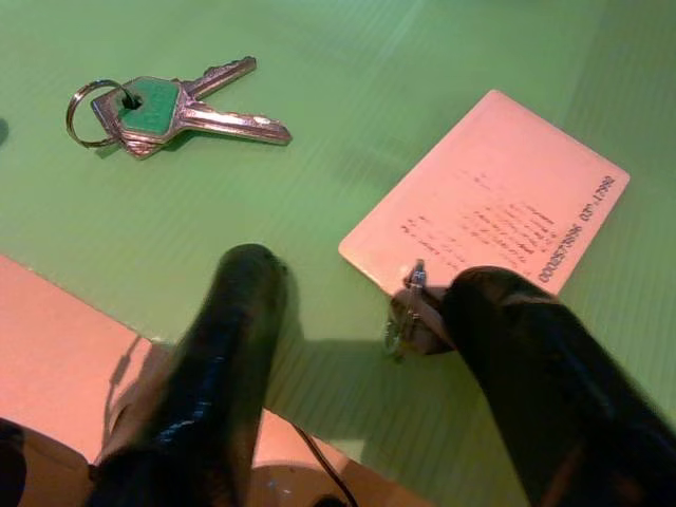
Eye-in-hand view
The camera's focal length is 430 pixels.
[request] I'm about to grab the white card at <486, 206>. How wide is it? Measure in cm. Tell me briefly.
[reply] For the white card at <486, 206>, the width is 5.3 centimetres.
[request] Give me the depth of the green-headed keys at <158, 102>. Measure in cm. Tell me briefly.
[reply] The green-headed keys at <158, 102> is at a depth of 13.0 centimetres.
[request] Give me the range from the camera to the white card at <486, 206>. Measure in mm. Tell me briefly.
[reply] Along the camera's viewing axis, the white card at <486, 206> is 125 millimetres out.
